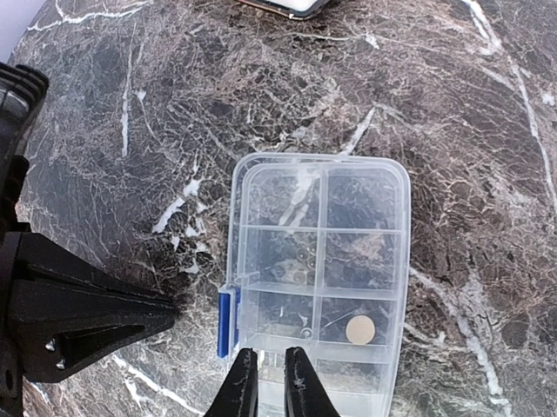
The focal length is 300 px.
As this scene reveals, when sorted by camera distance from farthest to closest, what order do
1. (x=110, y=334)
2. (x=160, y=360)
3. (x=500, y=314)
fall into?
1. (x=160, y=360)
2. (x=110, y=334)
3. (x=500, y=314)

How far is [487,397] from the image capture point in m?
0.10

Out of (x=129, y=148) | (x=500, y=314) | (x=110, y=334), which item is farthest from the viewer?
(x=129, y=148)

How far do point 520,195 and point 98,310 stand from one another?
19.0cm

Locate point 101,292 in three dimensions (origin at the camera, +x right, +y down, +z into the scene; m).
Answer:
(-0.073, 0.036, 0.111)

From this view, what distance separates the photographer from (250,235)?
0.451ft

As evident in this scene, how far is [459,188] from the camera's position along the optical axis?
11.2 cm

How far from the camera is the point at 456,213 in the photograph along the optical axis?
0.11 metres

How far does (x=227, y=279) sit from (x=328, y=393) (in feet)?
0.24

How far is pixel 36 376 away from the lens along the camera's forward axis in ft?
0.31

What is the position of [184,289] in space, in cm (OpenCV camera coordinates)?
(-4.4, 4.1, 14.5)

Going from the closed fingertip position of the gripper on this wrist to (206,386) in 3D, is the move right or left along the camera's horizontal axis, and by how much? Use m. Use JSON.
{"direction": "left", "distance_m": 0.034}

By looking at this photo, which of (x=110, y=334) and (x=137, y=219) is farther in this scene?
(x=137, y=219)

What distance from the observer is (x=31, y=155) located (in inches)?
8.23

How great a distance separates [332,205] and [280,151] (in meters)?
0.04

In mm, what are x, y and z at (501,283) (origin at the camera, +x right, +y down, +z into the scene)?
(102, 33, 101)

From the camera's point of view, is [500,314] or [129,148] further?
[129,148]

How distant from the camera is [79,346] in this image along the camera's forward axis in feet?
0.38

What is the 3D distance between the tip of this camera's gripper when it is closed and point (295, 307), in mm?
36

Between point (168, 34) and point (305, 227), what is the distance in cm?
15.9

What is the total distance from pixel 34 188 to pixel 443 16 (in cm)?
32.0

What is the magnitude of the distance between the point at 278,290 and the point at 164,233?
6.8 cm

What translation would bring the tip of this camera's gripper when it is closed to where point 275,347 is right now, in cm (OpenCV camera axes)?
(0.2, 1.1, 3.3)

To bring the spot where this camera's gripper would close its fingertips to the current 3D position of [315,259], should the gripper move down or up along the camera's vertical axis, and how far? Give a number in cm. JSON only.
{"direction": "up", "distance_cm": 3.0}

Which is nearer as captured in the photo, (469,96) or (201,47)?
(469,96)

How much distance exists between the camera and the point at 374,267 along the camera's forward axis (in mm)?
120

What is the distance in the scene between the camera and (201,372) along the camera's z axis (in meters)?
0.14
